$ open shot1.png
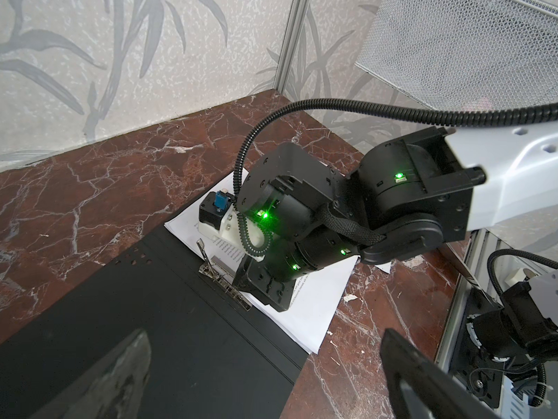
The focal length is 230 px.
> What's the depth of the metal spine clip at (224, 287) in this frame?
~36.3cm
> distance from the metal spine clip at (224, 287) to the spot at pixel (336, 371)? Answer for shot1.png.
~19.8cm
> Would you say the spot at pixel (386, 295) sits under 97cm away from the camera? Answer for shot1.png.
yes
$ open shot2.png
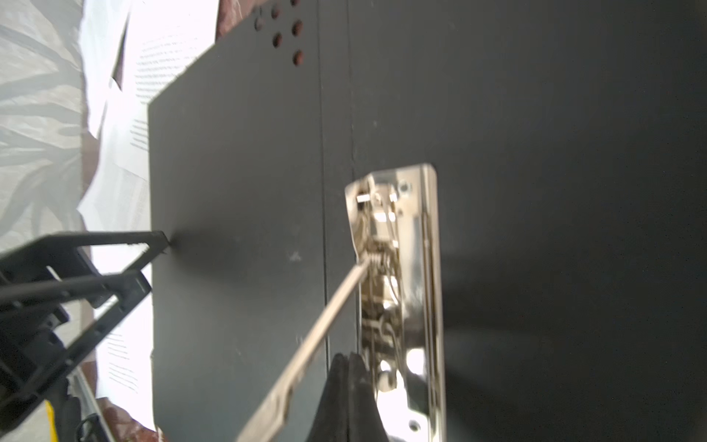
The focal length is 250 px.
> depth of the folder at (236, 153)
~16.5cm
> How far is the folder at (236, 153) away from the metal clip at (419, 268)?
~13.6cm
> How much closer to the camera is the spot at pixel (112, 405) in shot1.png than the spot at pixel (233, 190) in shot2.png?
9.5cm
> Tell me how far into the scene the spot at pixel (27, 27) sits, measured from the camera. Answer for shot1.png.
~32.7cm
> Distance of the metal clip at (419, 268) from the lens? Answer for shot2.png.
~9.3cm
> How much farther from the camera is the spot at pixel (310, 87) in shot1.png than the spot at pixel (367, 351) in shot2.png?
68.3cm
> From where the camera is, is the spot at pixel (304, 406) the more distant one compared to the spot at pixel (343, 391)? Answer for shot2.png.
yes
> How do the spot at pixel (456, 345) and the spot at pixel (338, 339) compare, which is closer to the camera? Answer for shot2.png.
the spot at pixel (456, 345)
